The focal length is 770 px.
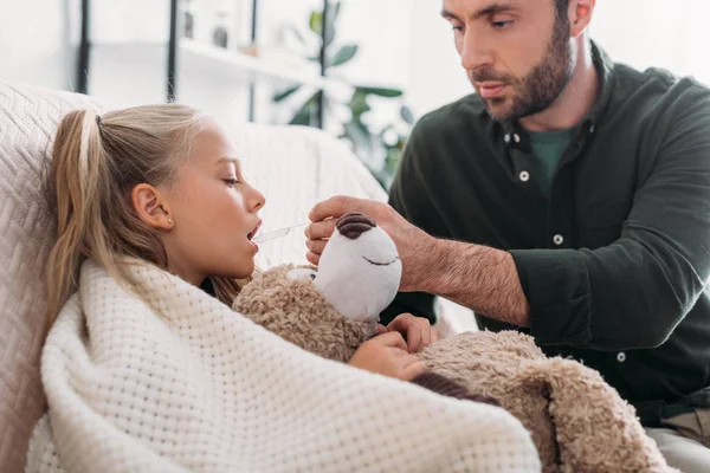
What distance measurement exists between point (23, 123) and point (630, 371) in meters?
1.11

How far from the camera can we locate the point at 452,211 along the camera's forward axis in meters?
1.63

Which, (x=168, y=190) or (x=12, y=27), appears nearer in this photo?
(x=168, y=190)

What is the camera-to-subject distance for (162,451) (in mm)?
739

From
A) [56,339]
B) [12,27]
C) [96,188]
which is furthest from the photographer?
[12,27]

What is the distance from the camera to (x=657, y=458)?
0.74 meters

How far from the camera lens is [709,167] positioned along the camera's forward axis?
4.47 ft

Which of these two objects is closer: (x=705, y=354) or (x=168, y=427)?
(x=168, y=427)

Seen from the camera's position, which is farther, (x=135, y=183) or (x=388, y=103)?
(x=388, y=103)

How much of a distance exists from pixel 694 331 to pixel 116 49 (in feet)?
5.34

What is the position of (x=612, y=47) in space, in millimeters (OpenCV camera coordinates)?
(956, -701, 2877)

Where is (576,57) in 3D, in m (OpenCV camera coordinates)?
(0.47, -0.38, 1.64)

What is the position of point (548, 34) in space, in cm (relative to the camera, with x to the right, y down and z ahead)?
(40, -42, 160)

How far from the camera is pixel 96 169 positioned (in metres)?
1.03

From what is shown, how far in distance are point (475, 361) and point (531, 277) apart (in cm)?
38

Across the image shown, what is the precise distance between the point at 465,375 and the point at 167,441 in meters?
0.31

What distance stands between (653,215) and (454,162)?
0.46m

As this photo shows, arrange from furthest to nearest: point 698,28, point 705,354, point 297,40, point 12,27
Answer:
point 297,40
point 698,28
point 12,27
point 705,354

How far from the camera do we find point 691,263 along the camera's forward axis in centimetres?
128

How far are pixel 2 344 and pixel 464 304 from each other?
26.1 inches

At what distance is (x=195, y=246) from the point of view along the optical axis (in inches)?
41.3

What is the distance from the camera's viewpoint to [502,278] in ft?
3.87

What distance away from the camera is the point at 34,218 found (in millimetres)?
1002
